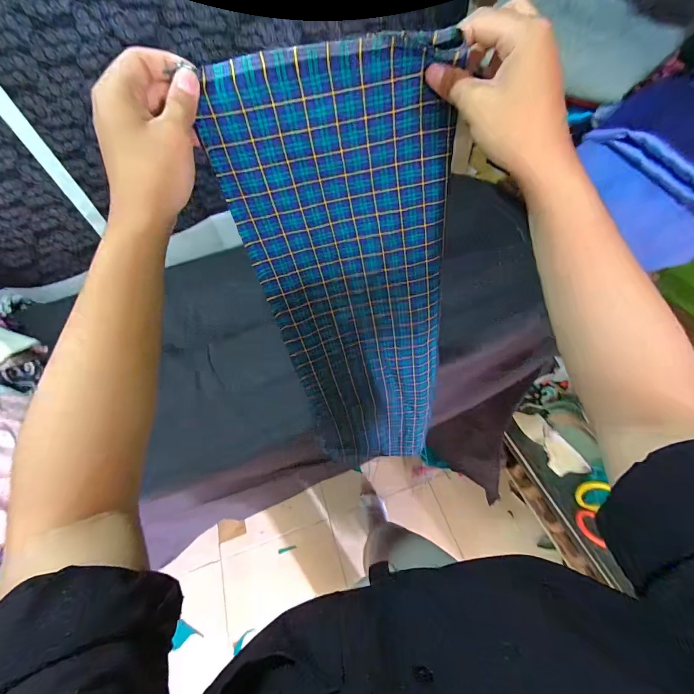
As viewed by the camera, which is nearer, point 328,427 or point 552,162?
point 552,162

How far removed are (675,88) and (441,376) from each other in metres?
0.511

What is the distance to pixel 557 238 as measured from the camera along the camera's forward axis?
234mm

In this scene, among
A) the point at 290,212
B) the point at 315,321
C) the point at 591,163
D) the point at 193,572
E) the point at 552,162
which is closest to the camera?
the point at 552,162

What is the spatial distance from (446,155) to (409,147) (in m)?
0.034

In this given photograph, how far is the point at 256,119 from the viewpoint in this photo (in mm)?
255

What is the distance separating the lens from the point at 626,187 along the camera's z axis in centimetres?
39.9

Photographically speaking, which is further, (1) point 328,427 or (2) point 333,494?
(2) point 333,494

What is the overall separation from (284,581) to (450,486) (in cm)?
67.7

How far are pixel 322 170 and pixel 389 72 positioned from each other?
0.274 feet

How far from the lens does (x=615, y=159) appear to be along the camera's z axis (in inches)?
15.78

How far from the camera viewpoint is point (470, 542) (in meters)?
1.141

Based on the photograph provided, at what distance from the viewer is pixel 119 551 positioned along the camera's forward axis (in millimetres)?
222

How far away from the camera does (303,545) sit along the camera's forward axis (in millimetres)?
1187

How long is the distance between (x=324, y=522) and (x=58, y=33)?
1389 millimetres

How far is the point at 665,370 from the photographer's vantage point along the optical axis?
23.3cm

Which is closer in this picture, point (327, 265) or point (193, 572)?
point (327, 265)

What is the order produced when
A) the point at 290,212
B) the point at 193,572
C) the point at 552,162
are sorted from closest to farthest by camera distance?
the point at 552,162, the point at 290,212, the point at 193,572

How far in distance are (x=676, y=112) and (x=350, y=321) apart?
1.535ft

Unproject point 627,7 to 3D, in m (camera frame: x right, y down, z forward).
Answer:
(0.392, -0.475, 0.461)

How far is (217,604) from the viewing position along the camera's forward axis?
43.33 inches

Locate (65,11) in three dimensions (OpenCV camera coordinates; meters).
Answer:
(-0.448, -0.535, 0.525)

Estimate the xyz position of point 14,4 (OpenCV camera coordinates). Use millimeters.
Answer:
(-505, -519, 500)
